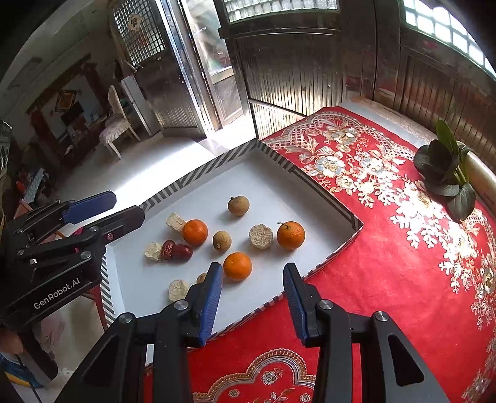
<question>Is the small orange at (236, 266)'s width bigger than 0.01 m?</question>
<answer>yes</answer>
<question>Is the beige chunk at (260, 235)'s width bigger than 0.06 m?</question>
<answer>no</answer>
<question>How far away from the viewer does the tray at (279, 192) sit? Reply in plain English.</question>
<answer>From the lens, the tray at (279, 192) is about 0.275 m away.</answer>
